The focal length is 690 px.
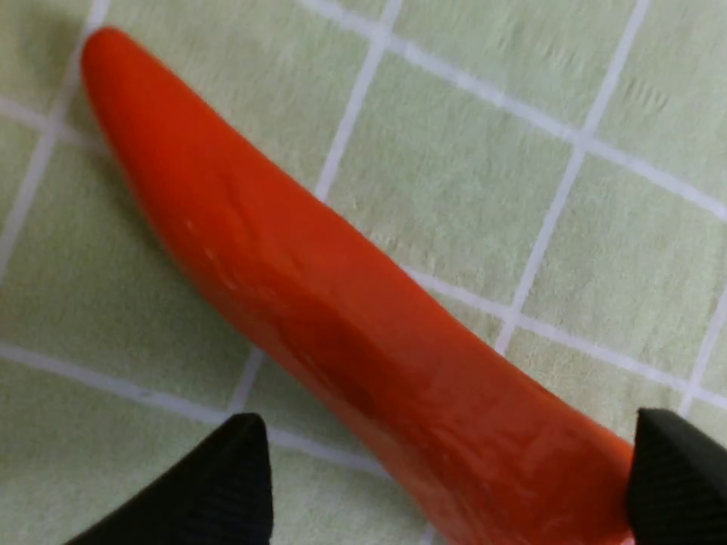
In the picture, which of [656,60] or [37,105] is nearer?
[37,105]

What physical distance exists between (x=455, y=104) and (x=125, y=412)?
105 mm

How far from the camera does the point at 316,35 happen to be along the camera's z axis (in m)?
0.16

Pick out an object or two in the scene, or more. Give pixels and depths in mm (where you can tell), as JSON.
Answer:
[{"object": "pale green gridded tablecloth", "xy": [684, 114], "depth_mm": 175}, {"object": "glossy orange tapered toy carrot", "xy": [283, 258]}]

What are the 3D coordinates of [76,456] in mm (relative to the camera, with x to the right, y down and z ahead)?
(-64, 41, 161)

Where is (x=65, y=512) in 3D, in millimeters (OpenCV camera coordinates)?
(-67, 54, 162)

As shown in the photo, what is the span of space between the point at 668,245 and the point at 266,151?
0.352 feet

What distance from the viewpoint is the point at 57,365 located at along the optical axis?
15.8 cm

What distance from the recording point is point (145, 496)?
0.09 m

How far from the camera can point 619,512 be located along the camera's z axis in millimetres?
118

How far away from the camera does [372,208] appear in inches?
6.51

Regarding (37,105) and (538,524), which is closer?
(538,524)

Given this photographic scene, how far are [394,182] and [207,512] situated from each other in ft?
0.31

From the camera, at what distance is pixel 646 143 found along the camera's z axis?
174 mm

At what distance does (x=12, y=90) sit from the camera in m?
0.15

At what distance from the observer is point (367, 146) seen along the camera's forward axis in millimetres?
164

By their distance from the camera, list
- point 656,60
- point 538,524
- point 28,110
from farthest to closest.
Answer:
1. point 656,60
2. point 28,110
3. point 538,524
